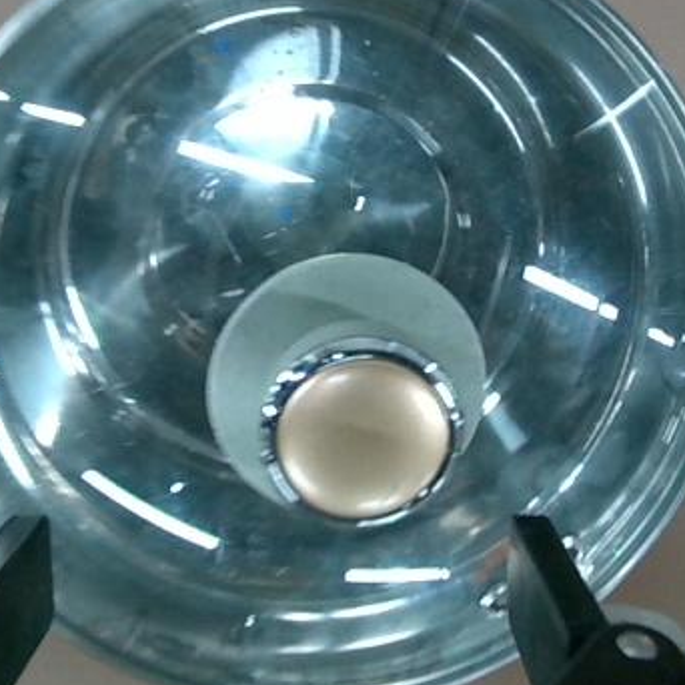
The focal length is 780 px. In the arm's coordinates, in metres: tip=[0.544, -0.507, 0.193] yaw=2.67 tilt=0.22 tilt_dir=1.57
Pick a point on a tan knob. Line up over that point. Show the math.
Tan knob: at (361, 431)
Going straight down, the gripper lands at: (280, 511)
Offset right in the picture ≈ 0.018 m
Offset up in the picture ≈ 0.020 m
Picture right, in the arm's axes = (cos(yaw), sin(yaw)) = (cos(2.67), sin(2.67)) = (-0.891, 0.454)
Picture up, in the arm's axes = (-sin(yaw), cos(yaw)) = (-0.454, -0.891)
Move = offset right × picture right + offset up × picture up = 0.018 × (-0.891, 0.454) + 0.020 × (-0.454, -0.891) = (-0.025, -0.010) m
New position = tip + move = (0.544, -0.507) + (-0.025, -0.010) = (0.519, -0.517) m
Length of the move = √((-0.025)² + (-0.010)²) = 0.027 m
Lined up to begin with (within 0.02 m)? 0.027 ≥ 0.02, so no
